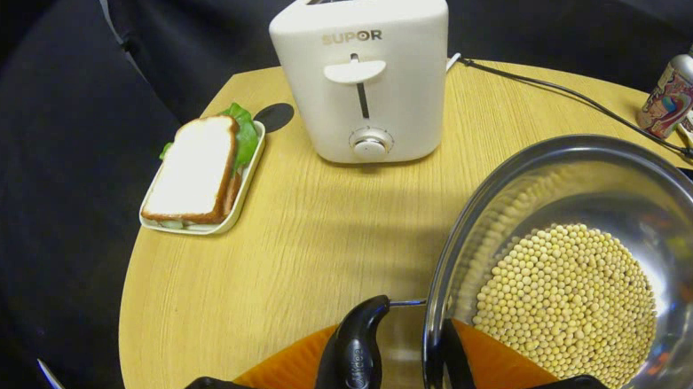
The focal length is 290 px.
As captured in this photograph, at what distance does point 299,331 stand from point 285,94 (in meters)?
0.31

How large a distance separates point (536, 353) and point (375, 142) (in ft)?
0.68

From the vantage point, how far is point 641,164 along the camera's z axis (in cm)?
11.8

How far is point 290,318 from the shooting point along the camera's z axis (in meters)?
0.18

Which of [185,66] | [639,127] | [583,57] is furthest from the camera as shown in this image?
[185,66]

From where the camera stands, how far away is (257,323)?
0.609 ft

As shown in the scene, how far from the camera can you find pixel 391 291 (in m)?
0.18

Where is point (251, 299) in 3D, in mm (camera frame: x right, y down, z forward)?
(-77, 89, 198)

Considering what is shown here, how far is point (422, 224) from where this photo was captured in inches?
8.30

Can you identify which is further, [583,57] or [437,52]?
[583,57]

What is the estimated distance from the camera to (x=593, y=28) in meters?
0.27

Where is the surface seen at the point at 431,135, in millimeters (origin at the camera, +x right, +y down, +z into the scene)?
(68, -56, 221)

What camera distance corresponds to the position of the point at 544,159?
0.14m

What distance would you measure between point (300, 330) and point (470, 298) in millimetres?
120

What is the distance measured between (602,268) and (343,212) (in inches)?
8.64

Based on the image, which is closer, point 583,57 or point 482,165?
point 482,165

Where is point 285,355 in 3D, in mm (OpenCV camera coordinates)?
(-31, 78, 104)

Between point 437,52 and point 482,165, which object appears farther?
point 482,165

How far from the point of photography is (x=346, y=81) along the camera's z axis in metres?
0.15

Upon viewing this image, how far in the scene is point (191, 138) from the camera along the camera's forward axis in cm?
26.5

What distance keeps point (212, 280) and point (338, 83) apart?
198 mm

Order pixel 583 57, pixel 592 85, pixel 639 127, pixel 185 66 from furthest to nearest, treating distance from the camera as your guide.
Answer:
pixel 185 66 → pixel 583 57 → pixel 592 85 → pixel 639 127

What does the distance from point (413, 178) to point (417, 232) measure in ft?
0.19
